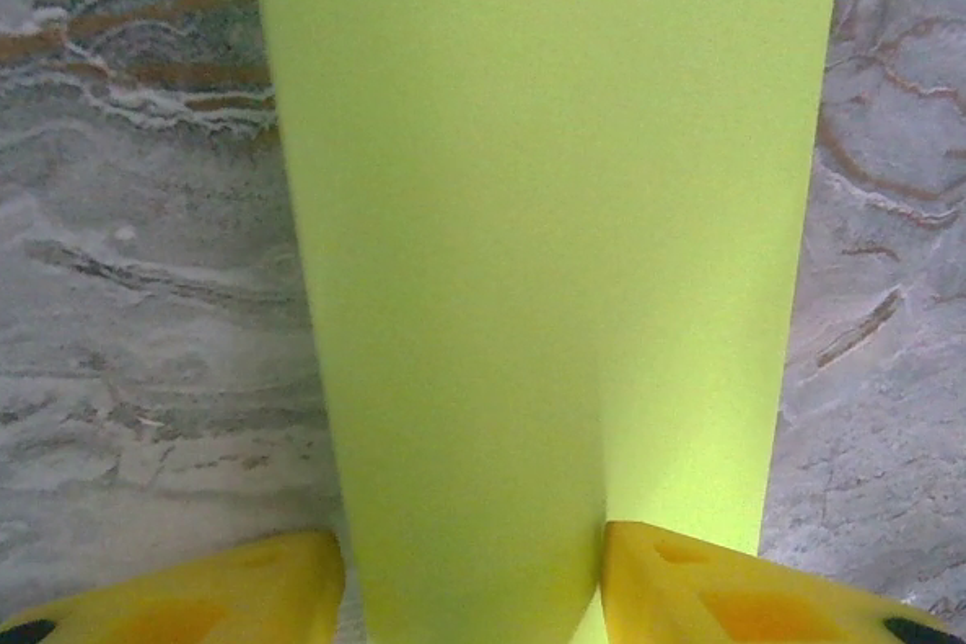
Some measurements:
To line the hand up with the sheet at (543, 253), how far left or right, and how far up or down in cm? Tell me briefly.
Needs 1.0cm to the right and 4.5cm up to point at the sheet at (543, 253).

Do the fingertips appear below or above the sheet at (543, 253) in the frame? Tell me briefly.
In the frame, the fingertips are below the sheet at (543, 253).

